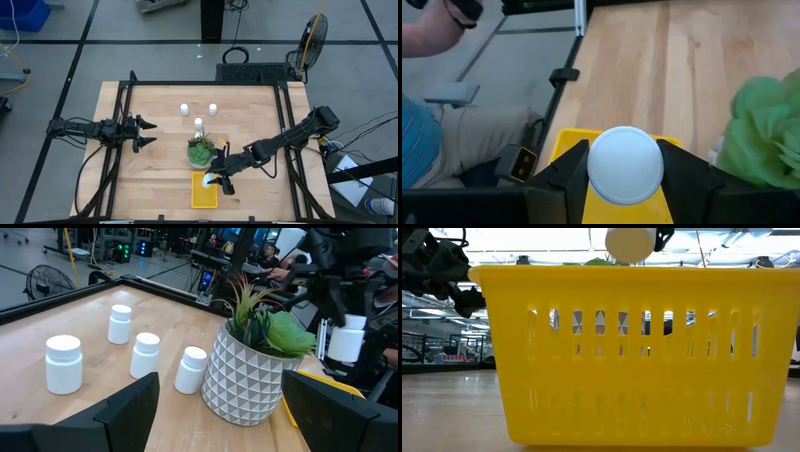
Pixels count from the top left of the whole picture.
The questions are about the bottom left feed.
the bottle at [346, 339] estimated length ... 7.6 cm
estimated 3D distance, the bottle at [346, 339] to the potted plant at [249, 374] ... 17.3 cm
farther target (the potted plant at [249, 374], the bottle at [346, 339]) ... the bottle
